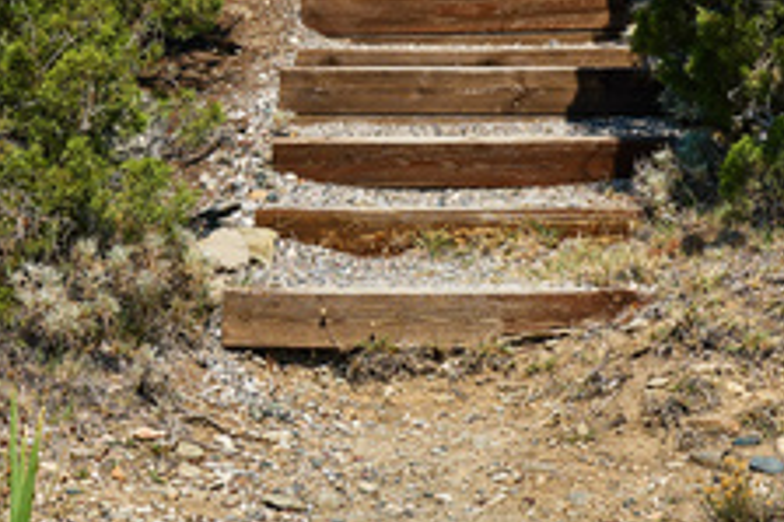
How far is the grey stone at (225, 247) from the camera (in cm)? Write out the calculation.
Opposite edges: (193, 249), (250, 249)
Actual size ≈ 24.3 cm
Size in pixels = 250 - 193 = 57 px
Focal length ≈ 1440 px
Depth = focal length × actual size / size in pixels = 1440 × 24.3 / 57 = 613.9 cm
